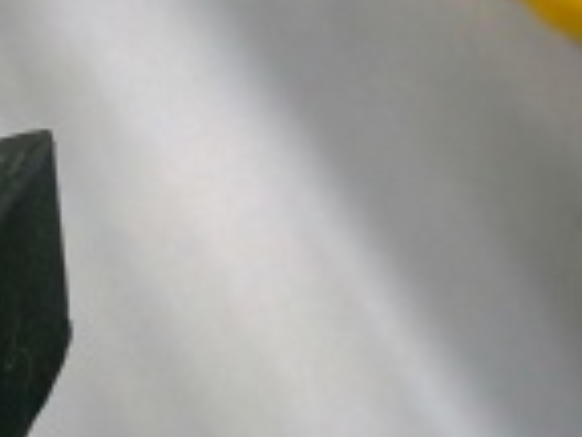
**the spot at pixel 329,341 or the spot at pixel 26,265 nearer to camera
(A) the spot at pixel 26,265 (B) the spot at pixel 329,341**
A

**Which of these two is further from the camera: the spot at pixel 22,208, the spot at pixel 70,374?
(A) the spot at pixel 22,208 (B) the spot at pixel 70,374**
B

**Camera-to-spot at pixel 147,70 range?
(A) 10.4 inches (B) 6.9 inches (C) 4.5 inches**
A

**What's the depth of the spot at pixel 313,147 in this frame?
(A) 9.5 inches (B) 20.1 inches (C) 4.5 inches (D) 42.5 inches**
A

